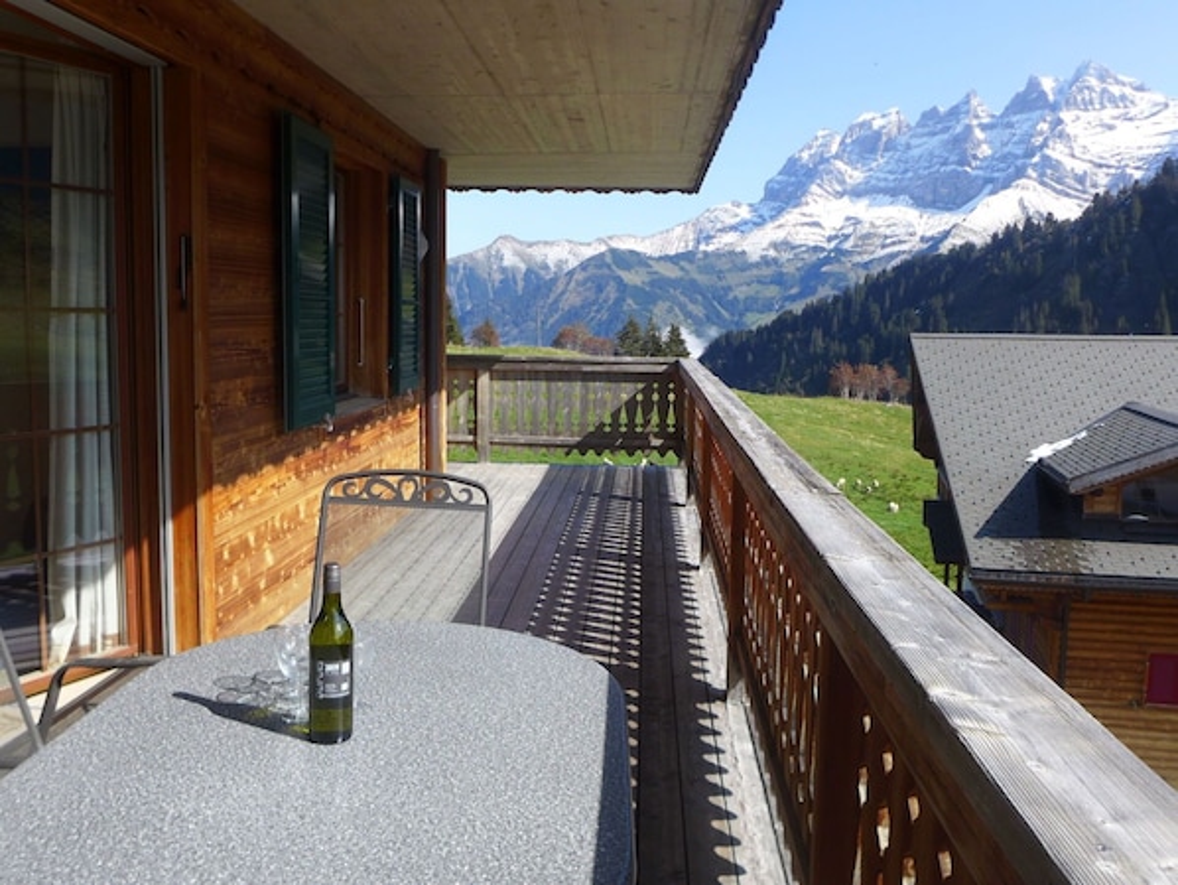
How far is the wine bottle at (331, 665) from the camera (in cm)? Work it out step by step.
Opposite edges: (329, 562), (329, 745)
True size ≈ 26.5 cm
Apparent size = 745 − 562 = 183 px
Focal length ≈ 1030 px
Distance from the camera = focal length × true size / apparent size = 1030 × 26.5 / 183 = 149.2 cm
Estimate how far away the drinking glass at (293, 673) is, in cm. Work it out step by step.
Opposite edges: (298, 624), (296, 722)
True size ≈ 15.9 cm
Apparent size = √((298 − 296)² + (722 − 624)²) = 98 px
Distance from the camera = focal length × true size / apparent size = 1030 × 15.9 / 98 = 167.1 cm
